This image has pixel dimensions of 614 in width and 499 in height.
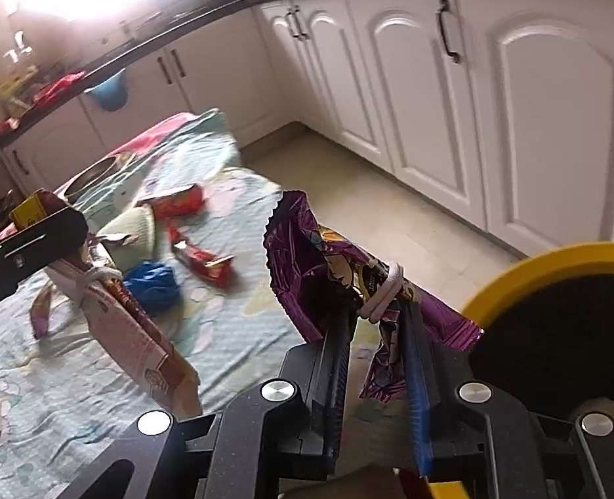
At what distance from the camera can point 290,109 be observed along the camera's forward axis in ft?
5.826

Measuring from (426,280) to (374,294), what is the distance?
0.941 m

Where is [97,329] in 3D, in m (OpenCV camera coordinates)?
(-0.100, 0.039, 0.170)

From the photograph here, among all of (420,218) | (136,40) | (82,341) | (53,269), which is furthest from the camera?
(136,40)

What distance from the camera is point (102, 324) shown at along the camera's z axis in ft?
0.554

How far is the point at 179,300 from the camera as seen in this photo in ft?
1.120

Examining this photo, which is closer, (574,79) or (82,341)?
(82,341)

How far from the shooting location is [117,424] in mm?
256

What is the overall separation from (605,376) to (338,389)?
401 mm

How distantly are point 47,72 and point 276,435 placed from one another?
2.236 meters

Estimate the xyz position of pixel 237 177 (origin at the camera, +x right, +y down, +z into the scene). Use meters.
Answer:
(-0.085, -0.085, 0.475)

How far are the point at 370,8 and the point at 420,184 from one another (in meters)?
0.496

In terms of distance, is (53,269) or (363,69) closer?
(53,269)

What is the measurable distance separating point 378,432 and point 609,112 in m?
0.505

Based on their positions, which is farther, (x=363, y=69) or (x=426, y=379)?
(x=363, y=69)

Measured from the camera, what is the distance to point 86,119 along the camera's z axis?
1.444m

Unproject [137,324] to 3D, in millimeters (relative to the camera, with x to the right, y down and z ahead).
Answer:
(-75, 33, 165)

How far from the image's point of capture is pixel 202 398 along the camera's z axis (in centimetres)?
25.0

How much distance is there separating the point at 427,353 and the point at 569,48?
1.808 ft

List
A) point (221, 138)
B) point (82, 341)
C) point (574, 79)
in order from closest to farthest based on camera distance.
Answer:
point (82, 341) → point (574, 79) → point (221, 138)

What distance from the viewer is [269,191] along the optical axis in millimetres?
428

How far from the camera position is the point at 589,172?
50.9 cm

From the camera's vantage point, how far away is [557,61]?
1.475ft
